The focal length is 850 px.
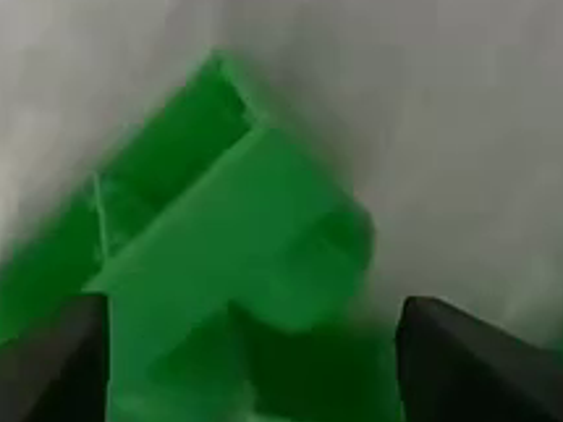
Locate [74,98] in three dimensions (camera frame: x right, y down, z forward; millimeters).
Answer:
(-36, -20, 145)

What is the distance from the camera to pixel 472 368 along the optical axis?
0.087m

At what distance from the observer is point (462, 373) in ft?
0.291

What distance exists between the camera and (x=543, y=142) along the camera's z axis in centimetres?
16.6

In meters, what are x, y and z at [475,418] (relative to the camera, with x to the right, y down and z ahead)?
(0.018, 0.020, 0.087)

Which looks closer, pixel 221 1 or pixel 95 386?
pixel 95 386

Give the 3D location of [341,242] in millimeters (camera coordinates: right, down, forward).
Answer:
(9, 5, 134)

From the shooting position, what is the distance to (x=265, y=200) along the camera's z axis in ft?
0.404

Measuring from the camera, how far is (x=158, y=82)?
14.7cm

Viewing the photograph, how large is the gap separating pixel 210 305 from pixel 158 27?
0.159 feet

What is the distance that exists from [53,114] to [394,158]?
0.063 m

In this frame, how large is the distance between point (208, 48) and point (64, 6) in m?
0.026

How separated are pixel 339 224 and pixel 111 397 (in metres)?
0.046

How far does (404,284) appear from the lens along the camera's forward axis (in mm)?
175

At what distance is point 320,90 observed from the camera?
0.153 m

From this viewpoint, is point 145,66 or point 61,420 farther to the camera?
point 145,66

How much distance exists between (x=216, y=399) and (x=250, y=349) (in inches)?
0.46

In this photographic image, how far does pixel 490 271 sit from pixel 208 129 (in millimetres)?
69

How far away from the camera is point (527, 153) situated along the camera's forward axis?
16.6 cm

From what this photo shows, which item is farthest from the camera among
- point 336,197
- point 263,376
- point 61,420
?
point 263,376

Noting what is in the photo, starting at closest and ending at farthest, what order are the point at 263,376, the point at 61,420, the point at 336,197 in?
1. the point at 61,420
2. the point at 336,197
3. the point at 263,376

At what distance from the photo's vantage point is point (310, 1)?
0.146 m
